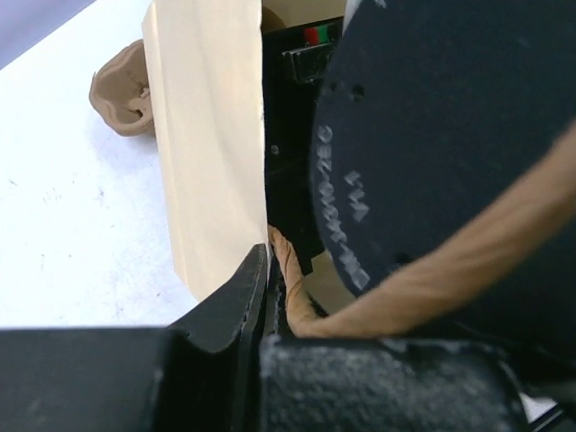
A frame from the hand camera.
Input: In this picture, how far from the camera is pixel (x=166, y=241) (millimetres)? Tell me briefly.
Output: The camera sees pixel (x=166, y=241) at a depth of 431 millimetres.
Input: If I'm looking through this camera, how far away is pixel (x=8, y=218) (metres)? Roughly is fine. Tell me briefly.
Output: Pixel (x=8, y=218) sits 0.49 metres from the camera.
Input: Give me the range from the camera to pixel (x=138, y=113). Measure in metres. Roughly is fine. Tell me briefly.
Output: The camera sees pixel (x=138, y=113) at a depth of 0.48 metres.
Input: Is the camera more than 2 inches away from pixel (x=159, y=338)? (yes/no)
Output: No.
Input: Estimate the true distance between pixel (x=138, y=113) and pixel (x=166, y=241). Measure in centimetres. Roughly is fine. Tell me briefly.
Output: A straight line from pixel (x=138, y=113) to pixel (x=166, y=241) would be 16 centimetres long.
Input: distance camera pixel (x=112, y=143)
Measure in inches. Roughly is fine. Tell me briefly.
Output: The estimated depth of pixel (x=112, y=143) from the camera is 19 inches.
